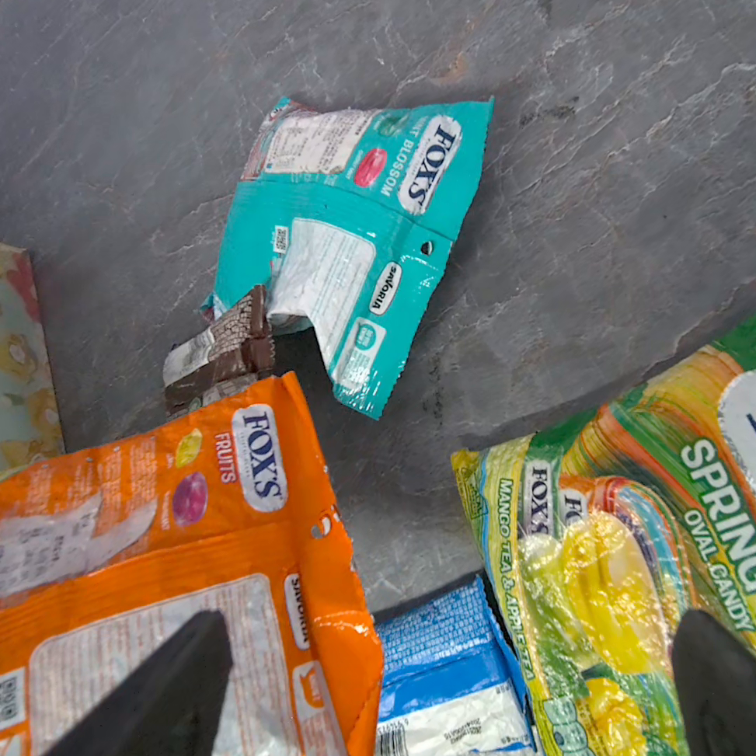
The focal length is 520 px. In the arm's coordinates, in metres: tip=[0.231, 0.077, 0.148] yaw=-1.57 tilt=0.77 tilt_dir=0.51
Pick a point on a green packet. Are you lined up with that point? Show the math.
Green packet: pixel (729, 496)
Where the gripper would land, going straight down: (567, 542)
Offset right in the image ≈ 0.053 m
Offset up in the image ≈ 0.016 m
Image right, in the arm's axes = (cos(yaw), sin(yaw)) = (cos(-1.57), sin(-1.57)) = (0.001, -1.000)
Image up, in the arm's axes = (-sin(yaw), cos(yaw)) = (1.000, 0.001)
Move = offset right * image right + offset up * image up = 0.053 * (0.001, -1.000) + 0.016 * (1.000, 0.001) = (0.016, -0.053) m
Goal = tip + move = (0.231, 0.077) + (0.016, -0.053) = (0.247, 0.024) m
Distance to move = sqrt(0.016^2 + (-0.053)^2) = 0.055 m
Lined up (within 0.02 m)? 0.055 >= 0.02, so no
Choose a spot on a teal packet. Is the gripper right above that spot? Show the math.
Teal packet: pixel (356, 189)
Where the gripper would land, going straight down: (567, 542)
Offset right in the image ≈ -0.078 m
Offset up in the image ≈ 0.132 m
Image right, in the arm's axes = (cos(yaw), sin(yaw)) = (cos(-1.57), sin(-1.57)) = (0.001, -1.000)
Image up, in the arm's axes = (-sin(yaw), cos(yaw)) = (1.000, 0.001)
Move = offset right * image right + offset up * image up = -0.078 * (0.001, -1.000) + 0.132 * (1.000, 0.001) = (0.132, 0.078) m
Goal = tip + move = (0.231, 0.077) + (0.132, 0.078) = (0.363, 0.155) m
Distance to move = sqrt(0.132^2 + 0.078^2) = 0.153 m
Lined up (within 0.02 m)? 0.153 >= 0.02, so no
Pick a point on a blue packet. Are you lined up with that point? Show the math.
Blue packet: pixel (454, 706)
Where the gripper would land, going straight down: (567, 542)
Offset right in the image ≈ -0.053 m
Offset up in the image ≈ -0.066 m
Image right, in the arm's axes = (cos(yaw), sin(yaw)) = (cos(-1.57), sin(-1.57)) = (0.001, -1.000)
Image up, in the arm's axes = (-sin(yaw), cos(yaw)) = (1.000, 0.001)
Move = offset right * image right + offset up * image up = -0.053 * (0.001, -1.000) + (-0.066) * (1.000, 0.001) = (-0.066, 0.053) m
Goal = tip + move = (0.231, 0.077) + (-0.066, 0.053) = (0.165, 0.130) m
Distance to move = sqrt((-0.066)^2 + 0.053^2) = 0.085 m
Lined up (within 0.02 m)? 0.085 >= 0.02, so no
